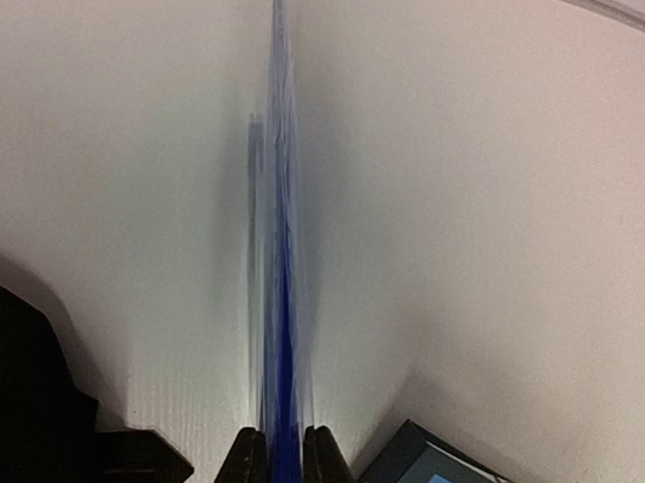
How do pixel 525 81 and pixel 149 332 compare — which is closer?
pixel 149 332

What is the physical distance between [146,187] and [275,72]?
0.115 meters

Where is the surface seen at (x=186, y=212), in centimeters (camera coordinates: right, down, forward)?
(-8.5, -1.8, 25.0)

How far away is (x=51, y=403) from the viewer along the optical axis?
205mm

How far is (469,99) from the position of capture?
0.891ft

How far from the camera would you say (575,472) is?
0.814 feet

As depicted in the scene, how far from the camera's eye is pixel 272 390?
9.57 inches

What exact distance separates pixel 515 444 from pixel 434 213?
17.2 centimetres

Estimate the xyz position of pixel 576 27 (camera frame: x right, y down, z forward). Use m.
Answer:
(0.228, -0.185, 0.289)

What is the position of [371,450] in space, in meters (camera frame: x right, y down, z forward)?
(0.033, 0.133, 0.242)

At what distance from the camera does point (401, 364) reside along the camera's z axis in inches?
9.80

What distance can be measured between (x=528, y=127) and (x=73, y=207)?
32.4cm

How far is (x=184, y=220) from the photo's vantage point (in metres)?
0.250

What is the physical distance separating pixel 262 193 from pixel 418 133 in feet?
0.360

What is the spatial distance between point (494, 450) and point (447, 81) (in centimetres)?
25.8

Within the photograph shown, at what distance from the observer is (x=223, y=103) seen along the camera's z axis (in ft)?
0.851

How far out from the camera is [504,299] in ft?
0.846

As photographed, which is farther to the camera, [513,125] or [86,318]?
[513,125]

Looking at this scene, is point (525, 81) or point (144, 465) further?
point (525, 81)

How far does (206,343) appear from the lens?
24.3 centimetres

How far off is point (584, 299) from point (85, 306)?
345 mm
